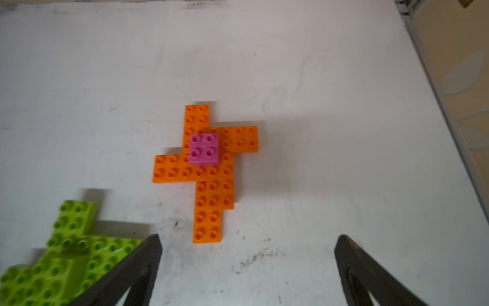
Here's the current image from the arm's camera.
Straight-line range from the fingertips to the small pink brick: 12.4 centimetres.
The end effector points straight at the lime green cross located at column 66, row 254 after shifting 19.2 centimetres to the left and 8.4 centimetres down.
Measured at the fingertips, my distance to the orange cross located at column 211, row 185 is 11.8 centimetres.
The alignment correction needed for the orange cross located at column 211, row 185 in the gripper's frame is 4.5 centimetres to the left and 3.9 centimetres down.
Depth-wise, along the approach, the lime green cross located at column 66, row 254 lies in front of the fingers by 5.1 centimetres.
